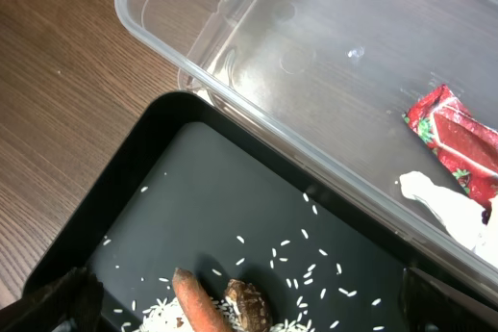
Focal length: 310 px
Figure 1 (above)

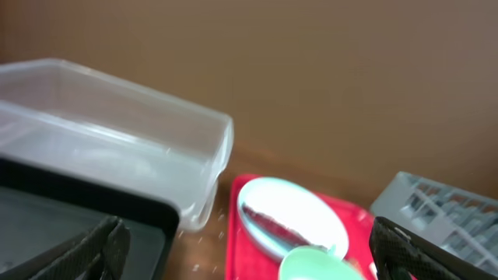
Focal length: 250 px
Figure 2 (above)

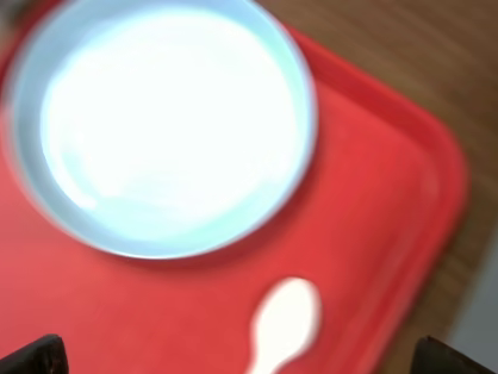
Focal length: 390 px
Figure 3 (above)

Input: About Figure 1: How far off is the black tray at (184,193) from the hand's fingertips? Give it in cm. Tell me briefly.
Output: It measures 15.0 centimetres.
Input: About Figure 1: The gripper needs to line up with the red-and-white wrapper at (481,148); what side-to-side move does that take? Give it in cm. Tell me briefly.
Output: Estimate: 14.3 centimetres to the right.
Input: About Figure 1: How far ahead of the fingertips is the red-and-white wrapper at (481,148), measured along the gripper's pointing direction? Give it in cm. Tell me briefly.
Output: 10.9 centimetres more.
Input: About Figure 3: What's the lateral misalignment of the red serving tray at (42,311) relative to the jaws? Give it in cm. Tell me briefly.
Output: 12.0 centimetres to the left, approximately.
